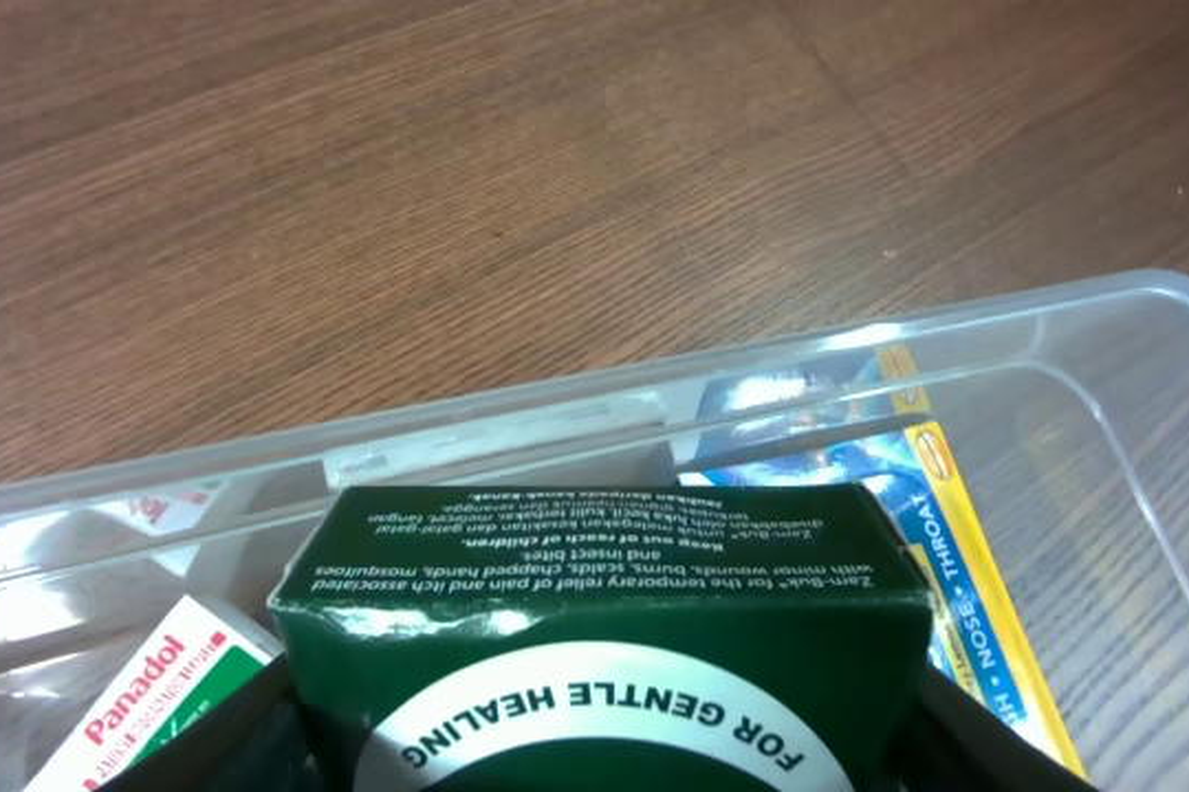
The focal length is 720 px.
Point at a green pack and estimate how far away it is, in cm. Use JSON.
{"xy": [553, 639], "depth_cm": 6.3}
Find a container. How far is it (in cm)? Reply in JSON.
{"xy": [1117, 410], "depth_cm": 25.7}
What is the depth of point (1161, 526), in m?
0.24
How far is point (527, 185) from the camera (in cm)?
24.2
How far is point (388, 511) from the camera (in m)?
0.08
